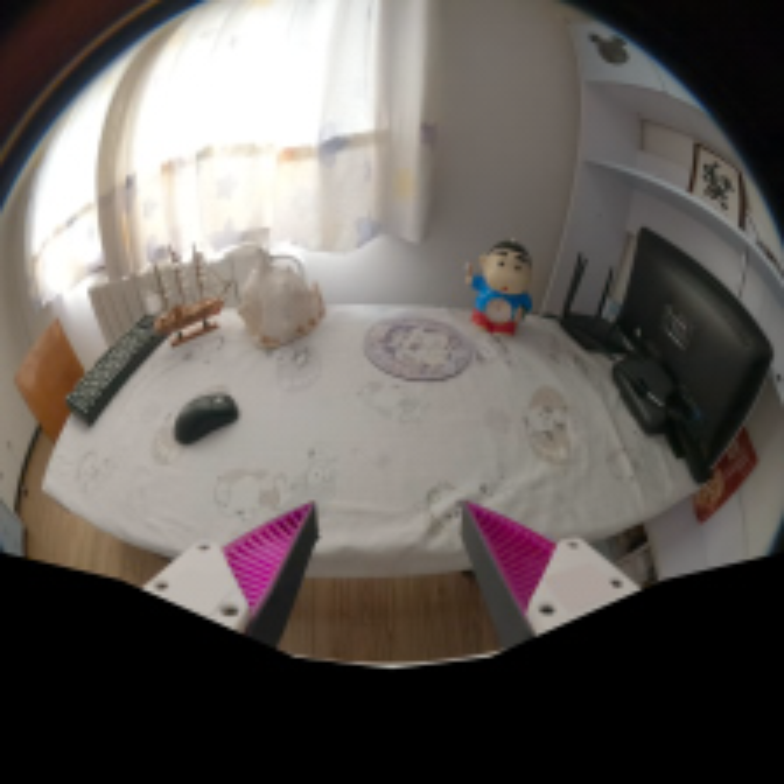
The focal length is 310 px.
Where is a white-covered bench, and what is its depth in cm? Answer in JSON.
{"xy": [386, 439], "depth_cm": 46.1}
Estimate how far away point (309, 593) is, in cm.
89.6
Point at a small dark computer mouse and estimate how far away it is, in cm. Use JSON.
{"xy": [208, 418], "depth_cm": 42.6}
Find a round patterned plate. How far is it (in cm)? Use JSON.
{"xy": [418, 348], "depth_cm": 63.0}
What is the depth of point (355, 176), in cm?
61.0
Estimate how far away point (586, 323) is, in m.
0.743
